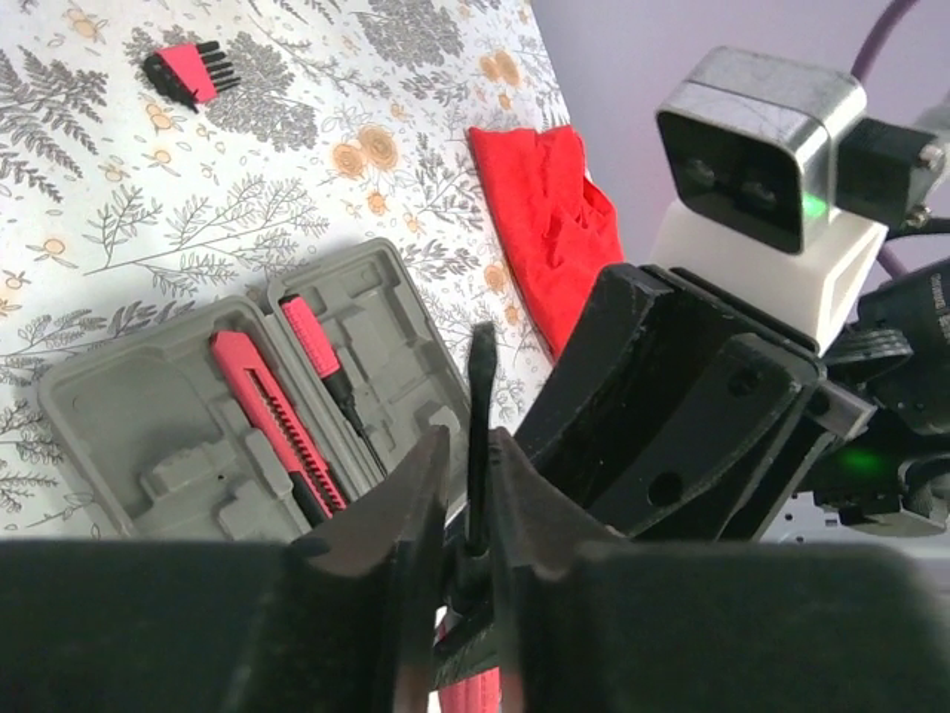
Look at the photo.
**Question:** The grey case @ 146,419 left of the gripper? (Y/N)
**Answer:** Y

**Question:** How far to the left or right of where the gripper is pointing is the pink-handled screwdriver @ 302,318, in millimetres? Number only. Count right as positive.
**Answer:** -107

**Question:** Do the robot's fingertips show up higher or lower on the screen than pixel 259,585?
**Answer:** higher

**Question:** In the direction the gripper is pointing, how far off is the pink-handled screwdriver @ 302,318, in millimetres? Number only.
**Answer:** 174

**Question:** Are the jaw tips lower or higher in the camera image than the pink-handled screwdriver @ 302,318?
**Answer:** lower

